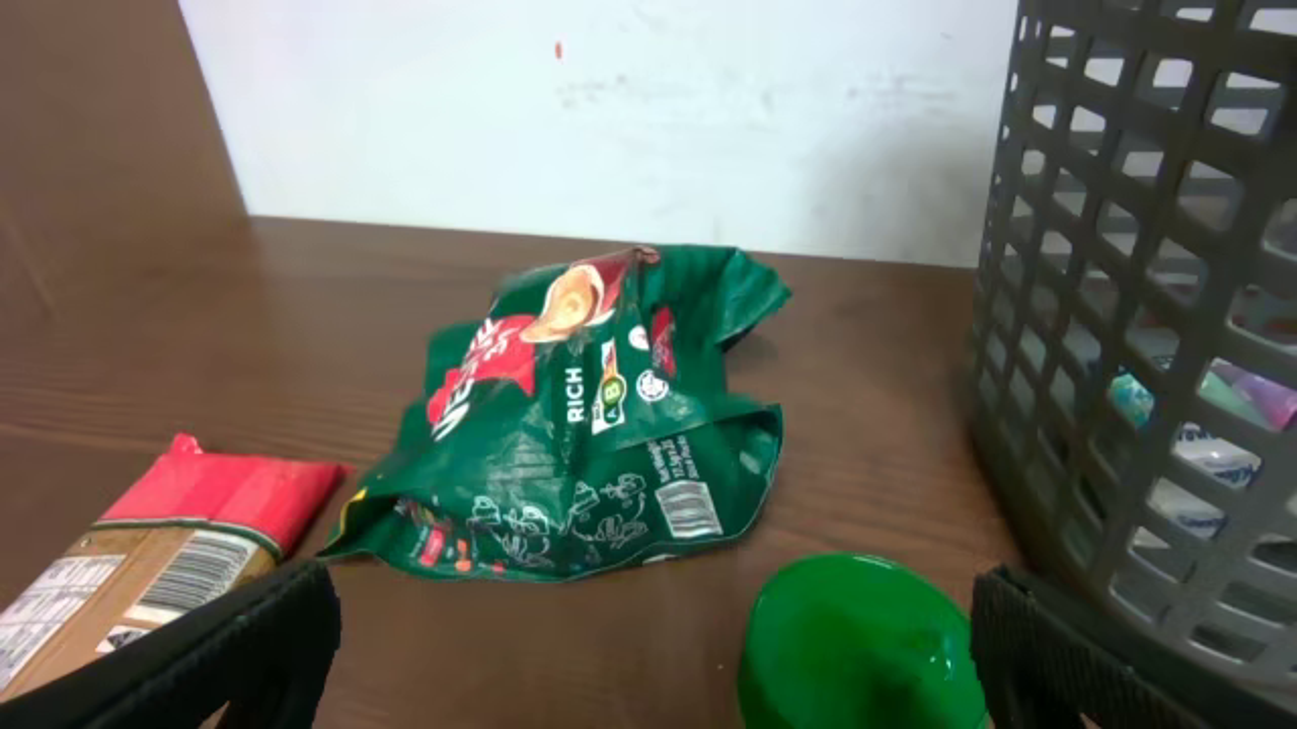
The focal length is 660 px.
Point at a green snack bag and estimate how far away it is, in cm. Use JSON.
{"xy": [578, 464], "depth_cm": 27.2}
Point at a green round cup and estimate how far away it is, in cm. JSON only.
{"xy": [858, 661], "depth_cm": 18.0}
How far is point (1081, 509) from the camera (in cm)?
24.9
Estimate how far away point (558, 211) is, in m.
0.634
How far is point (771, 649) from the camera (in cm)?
18.2
